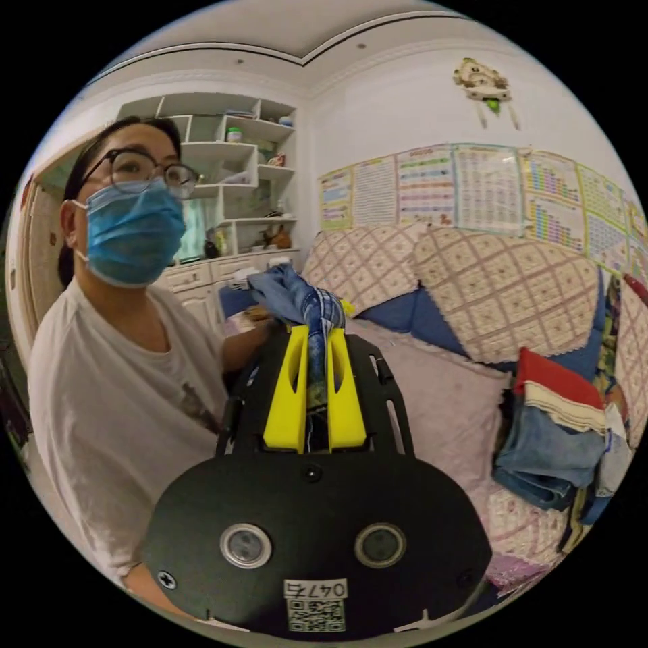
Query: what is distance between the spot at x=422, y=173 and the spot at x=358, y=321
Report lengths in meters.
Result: 1.37
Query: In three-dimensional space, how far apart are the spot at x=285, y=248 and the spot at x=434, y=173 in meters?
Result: 1.92
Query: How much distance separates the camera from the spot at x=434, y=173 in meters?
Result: 1.07
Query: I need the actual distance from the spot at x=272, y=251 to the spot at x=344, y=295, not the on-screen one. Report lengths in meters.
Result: 1.32
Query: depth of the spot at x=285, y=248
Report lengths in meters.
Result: 2.35
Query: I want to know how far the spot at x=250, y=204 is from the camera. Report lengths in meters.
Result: 2.26
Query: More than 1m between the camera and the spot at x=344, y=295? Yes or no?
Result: yes
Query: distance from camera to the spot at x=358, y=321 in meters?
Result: 1.36
